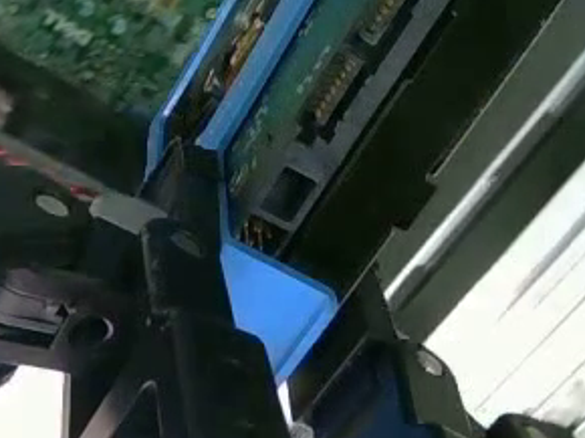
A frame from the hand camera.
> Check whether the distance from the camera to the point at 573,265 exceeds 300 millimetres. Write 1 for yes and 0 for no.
1
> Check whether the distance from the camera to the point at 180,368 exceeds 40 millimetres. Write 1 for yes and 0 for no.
1
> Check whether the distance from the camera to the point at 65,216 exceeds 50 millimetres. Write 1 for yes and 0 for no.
1
